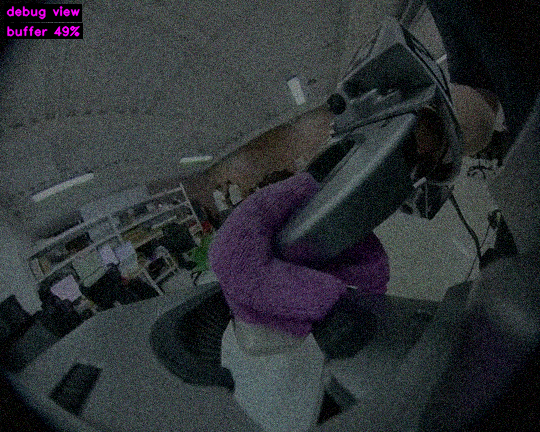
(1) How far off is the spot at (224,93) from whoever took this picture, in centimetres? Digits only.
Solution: 193
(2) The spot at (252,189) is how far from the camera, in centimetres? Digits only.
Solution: 450
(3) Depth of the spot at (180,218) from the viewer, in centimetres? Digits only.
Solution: 321
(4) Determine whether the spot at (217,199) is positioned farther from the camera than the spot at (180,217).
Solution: Yes.
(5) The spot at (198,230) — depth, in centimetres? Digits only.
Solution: 350
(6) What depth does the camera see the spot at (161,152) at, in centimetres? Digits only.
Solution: 280
